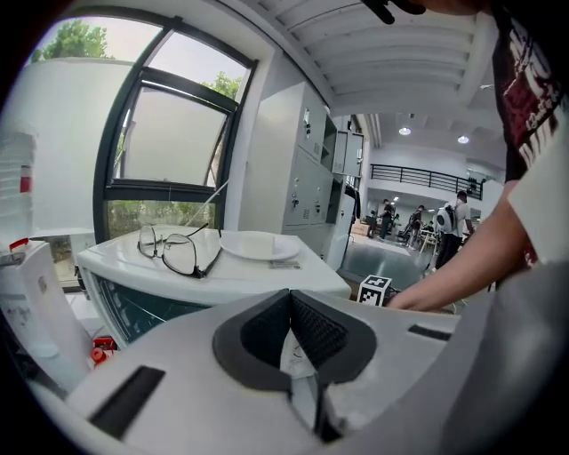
Prompt: Tell me the distance from the viewpoint to the point at (202,255). Give it in inches.
Response: I'd say 6.8 in.

Prompt: how about the point at (400,249), is it farther than 200 in from the camera
Response: No.

Prompt: Relative to the point at (254,312), how far back does the point at (283,229) sit, in inches?
Response: It's 25.7 in farther away.

Prompt: What distance separates the point at (374,122) from the camera, in inches?
Response: Around 151.9 in.

Prompt: Give me the depth of the point at (364,196). Give it in inches.
Response: It's 210.7 in away.

Prompt: Tell me if the point at (292,215) is beyond 70 in from the camera.
Response: No.

Prompt: how far is the point at (400,249) from the point at (292,215) in real life
Give it in inches.
Response: I get 170.4 in.

